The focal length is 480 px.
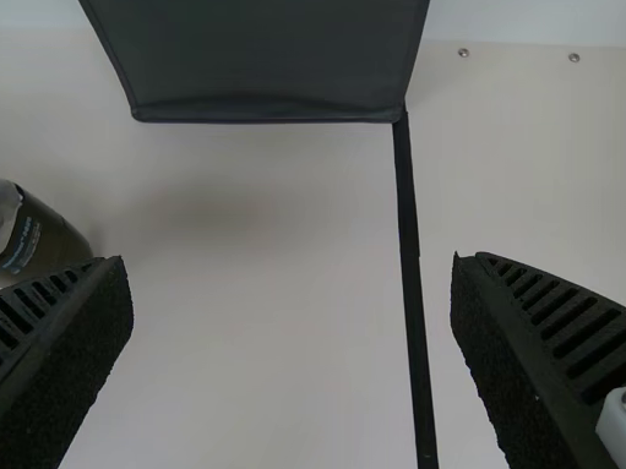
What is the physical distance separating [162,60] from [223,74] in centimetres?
5.7

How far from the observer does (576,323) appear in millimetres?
83

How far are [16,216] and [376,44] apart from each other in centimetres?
32.6

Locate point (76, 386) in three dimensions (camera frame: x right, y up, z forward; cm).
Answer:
(-4.4, -2.8, 9.0)

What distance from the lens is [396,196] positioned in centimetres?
49.7

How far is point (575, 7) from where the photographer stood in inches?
21.59

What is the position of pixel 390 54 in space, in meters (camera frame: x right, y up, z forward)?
(0.073, 0.170, 0.451)

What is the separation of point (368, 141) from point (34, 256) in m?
0.34

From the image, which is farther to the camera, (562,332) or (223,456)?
(223,456)

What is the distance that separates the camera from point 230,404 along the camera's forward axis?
0.41 meters

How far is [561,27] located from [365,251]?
1.256 ft

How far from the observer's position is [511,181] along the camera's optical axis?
0.51 meters

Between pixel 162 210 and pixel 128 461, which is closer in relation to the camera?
pixel 128 461

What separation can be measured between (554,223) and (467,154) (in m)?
0.12

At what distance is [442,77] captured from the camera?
568 millimetres

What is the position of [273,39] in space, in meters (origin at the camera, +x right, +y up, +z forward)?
(-0.034, 0.172, 0.425)

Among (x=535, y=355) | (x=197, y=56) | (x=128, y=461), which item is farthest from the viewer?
(x=197, y=56)

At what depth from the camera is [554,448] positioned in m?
0.07

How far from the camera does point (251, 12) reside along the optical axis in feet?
1.30

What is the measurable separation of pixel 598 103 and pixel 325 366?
0.45 metres

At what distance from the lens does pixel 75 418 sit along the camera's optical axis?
0.09 metres

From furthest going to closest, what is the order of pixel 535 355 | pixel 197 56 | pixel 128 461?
pixel 197 56
pixel 128 461
pixel 535 355

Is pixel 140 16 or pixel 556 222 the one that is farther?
pixel 556 222
